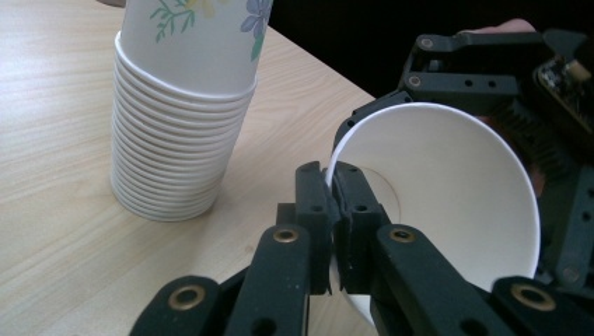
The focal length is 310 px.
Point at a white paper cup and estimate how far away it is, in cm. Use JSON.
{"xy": [199, 53], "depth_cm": 13.2}
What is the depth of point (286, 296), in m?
0.052
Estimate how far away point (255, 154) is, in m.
0.291
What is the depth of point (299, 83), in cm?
44.8
